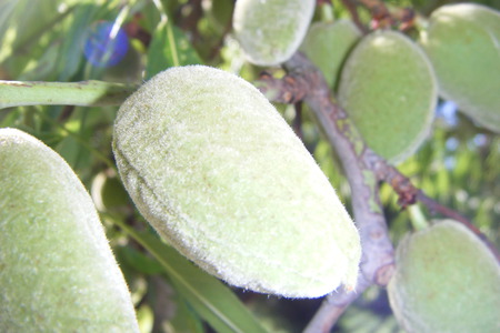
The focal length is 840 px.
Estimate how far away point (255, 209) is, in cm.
10.7
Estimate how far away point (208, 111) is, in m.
0.113
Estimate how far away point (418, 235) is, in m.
0.153
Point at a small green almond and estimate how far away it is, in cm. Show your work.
Location: (233, 185)
Edges: (136, 92), (353, 285)
Apparent size = √((353 − 136)² + (285 − 92)²) = 290 px
Physical size ≈ 3.8 cm
Distance from the camera = focal length × physical size ÷ apparent size = 840 × 3.8 ÷ 290 = 11.0 cm
